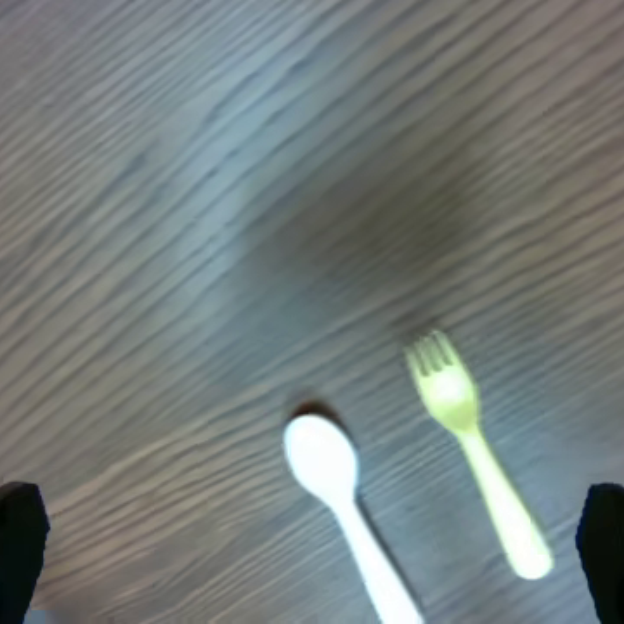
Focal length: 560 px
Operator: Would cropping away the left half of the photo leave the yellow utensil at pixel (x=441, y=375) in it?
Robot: yes
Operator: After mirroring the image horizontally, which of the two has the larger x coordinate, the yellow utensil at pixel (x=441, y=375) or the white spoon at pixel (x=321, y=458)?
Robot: the white spoon
